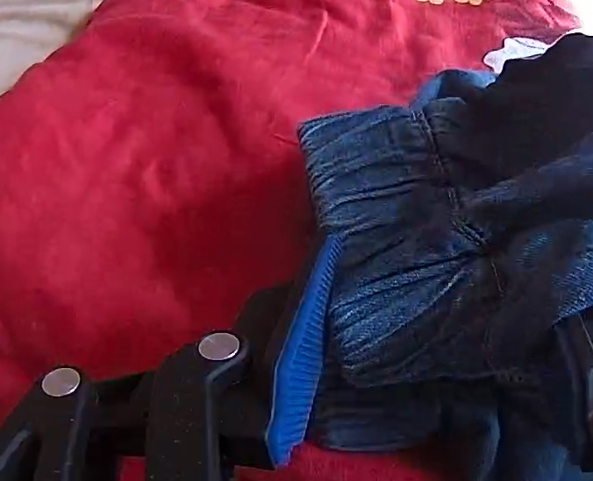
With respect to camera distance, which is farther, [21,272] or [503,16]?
[503,16]

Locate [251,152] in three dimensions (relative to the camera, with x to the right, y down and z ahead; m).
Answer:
(-0.017, -0.033, 0.204)

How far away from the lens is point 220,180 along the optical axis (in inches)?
7.82

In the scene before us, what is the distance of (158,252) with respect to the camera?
18.2cm

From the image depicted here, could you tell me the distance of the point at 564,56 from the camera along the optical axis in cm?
11.9

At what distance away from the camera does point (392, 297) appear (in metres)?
0.11

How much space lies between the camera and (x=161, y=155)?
208 mm

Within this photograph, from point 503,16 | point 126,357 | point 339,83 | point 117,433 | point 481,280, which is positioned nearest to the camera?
point 117,433

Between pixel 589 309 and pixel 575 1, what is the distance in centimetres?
25.8

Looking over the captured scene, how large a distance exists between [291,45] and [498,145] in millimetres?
150

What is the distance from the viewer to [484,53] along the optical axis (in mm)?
242

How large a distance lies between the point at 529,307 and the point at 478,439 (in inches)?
2.01

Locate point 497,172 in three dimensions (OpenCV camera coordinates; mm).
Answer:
(49, -16, 126)

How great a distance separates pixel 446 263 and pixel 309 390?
42 millimetres

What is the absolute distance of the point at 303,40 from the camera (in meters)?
0.25

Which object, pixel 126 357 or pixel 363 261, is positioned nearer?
pixel 363 261

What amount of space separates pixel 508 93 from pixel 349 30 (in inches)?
5.78

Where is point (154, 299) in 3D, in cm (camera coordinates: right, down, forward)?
(-4.6, 2.0, 17.1)

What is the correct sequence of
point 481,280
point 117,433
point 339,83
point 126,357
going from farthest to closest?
point 339,83 → point 126,357 → point 481,280 → point 117,433

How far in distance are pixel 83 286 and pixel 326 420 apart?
0.09 metres

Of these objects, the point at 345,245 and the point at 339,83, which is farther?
the point at 339,83

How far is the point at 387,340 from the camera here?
11.2 cm

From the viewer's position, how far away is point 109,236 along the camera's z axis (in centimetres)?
18.4
